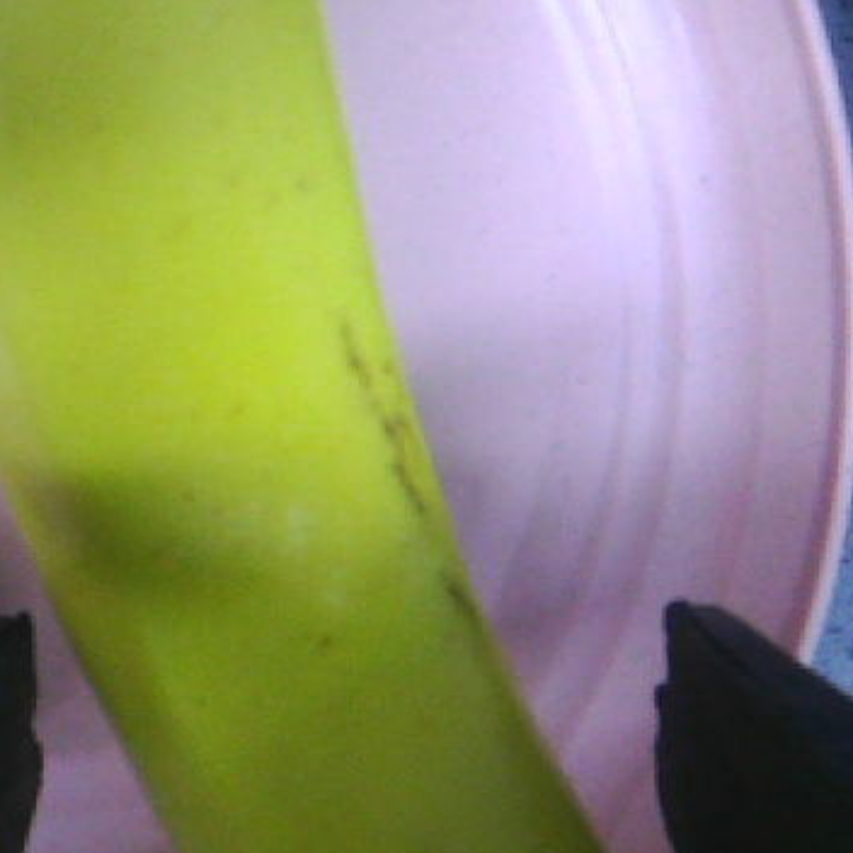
* **finger-to-banana at pixel (86,64) gap:** 6.8 cm
* **the plate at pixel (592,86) lateral offset from jaws:** Right 3.4 cm
* **required vertical end effector shift to the plate, wrist frame:** Up 5.7 cm
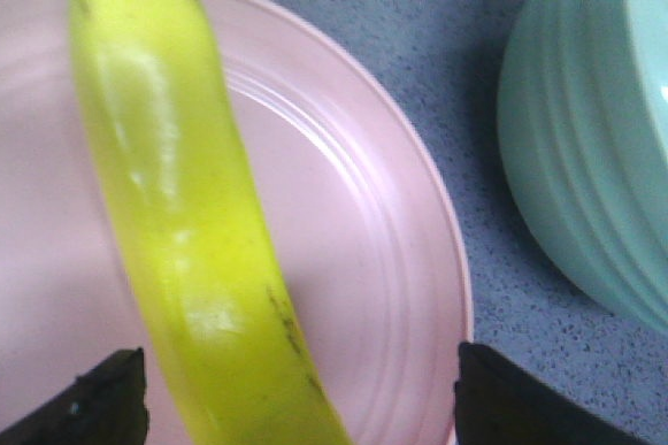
* **finger-to-plate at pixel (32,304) gap:** 8.9 cm
* **the bowl at pixel (582,102) lateral offset from jaws:** Right 8.5 cm
* **required vertical end effector shift to the bowl at pixel (582,102), wrist frame:** Up 5.4 cm
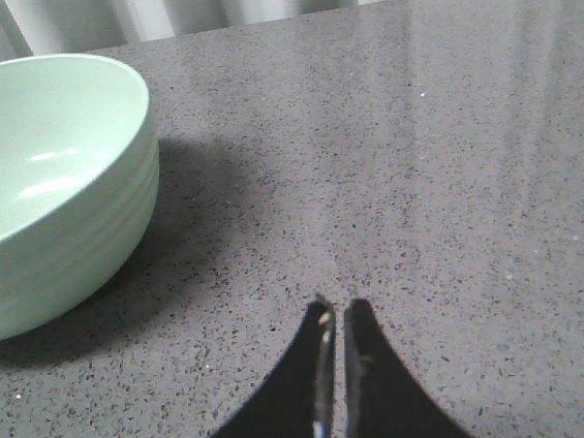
* **finger-to-bowl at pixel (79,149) gap:** 30.6 cm
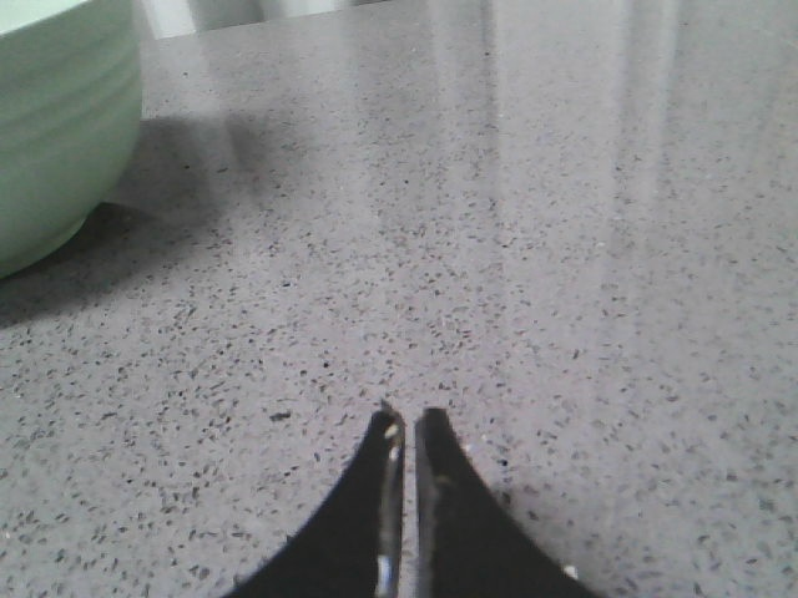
* **finger-to-green bowl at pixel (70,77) gap:** 18.2 cm
